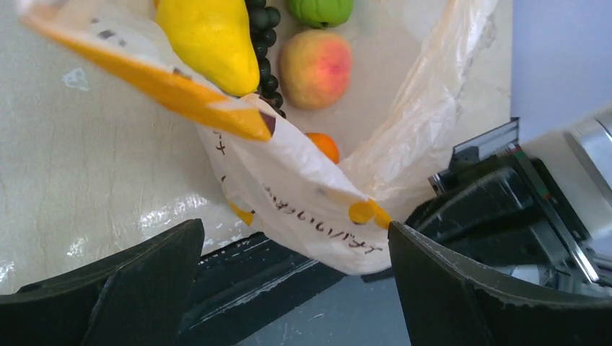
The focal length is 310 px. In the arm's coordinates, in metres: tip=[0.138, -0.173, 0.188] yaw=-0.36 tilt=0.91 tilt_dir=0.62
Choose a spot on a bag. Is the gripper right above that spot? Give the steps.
Bag: at (322, 205)
Where the gripper would land: (188, 179)
Gap right in the picture ~ 0.032 m
Gap up in the picture ~ 0.002 m
Picture right, in the arm's axes = (cos(yaw), sin(yaw)) = (cos(-0.36), sin(-0.36)) = (0.936, -0.352)
Picture up, in the arm's axes = (-sin(yaw), cos(yaw)) = (0.352, 0.936)
Move = gap right * picture right + gap up * picture up = 0.032 * (0.936, -0.352) + 0.002 * (0.352, 0.936) = (0.031, -0.009) m
New position = tip + move = (0.138, -0.173) + (0.031, -0.009) = (0.169, -0.182) m
Distance to move = sqrt(0.031**2 + (-0.009)**2) = 0.032 m
Lined up (within 0.02 m)? 0.032 >= 0.02, so no
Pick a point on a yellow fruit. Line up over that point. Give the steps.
Yellow fruit: at (205, 24)
Where the gripper would land: (188, 179)
Gap right in the picture ~ -0.006 m, after correcting for the viewing angle (in raw pixels, the point is right of the landing spot)
Gap up in the picture ~ 0.118 m
Picture right, in the arm's axes = (cos(yaw), sin(yaw)) = (cos(-0.36), sin(-0.36)) = (0.936, -0.352)
Picture up, in the arm's axes = (-sin(yaw), cos(yaw)) = (0.352, 0.936)
Move = gap right * picture right + gap up * picture up = -0.006 * (0.936, -0.352) + 0.118 * (0.352, 0.936) = (0.036, 0.113) m
New position = tip + move = (0.138, -0.173) + (0.036, 0.113) = (0.174, -0.060) m
Distance to move = sqrt(0.036**2 + 0.113**2) = 0.119 m
Already lined up (within 0.02 m)? 0.119 >= 0.02, so no
